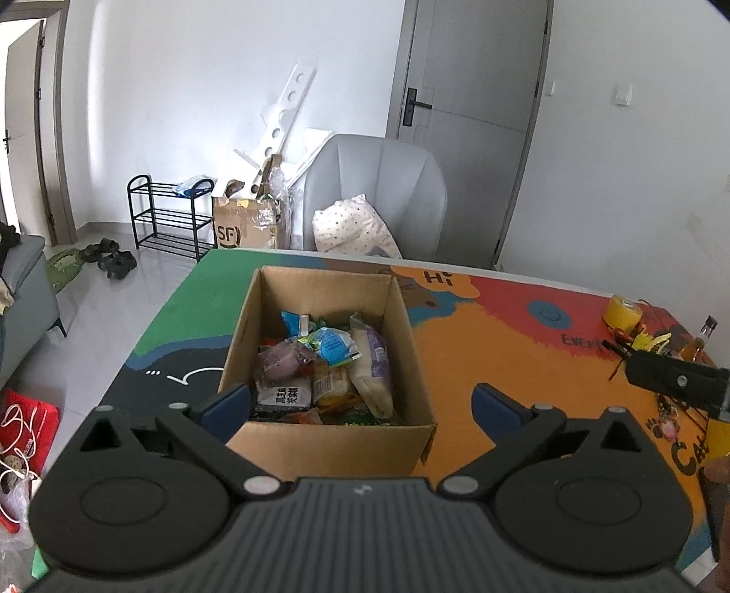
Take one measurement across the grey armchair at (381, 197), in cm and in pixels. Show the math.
Real size ≈ 45.6 cm
Edge pixels: (304, 190), (446, 203)
Size in the image = sqrt((446 - 304)^2 + (203 - 190)^2) = 143 px
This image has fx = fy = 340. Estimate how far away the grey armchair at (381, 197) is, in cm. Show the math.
Depth = focal length * real size / size in the image = 340 * 45.6 / 143 = 108.4 cm
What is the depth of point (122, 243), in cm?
202.6
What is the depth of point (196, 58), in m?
1.476
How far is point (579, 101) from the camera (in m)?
1.161
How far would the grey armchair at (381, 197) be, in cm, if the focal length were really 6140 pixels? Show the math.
Depth = focal length * real size / size in the image = 6140 * 45.6 / 143 = 1957.9 cm
